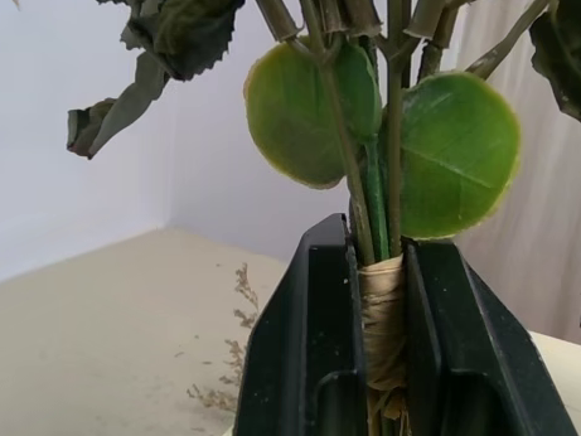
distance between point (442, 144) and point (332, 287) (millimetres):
30
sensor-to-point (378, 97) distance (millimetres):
81
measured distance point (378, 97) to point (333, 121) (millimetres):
9
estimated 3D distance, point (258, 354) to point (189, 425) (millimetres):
415
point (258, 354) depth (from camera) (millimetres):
66
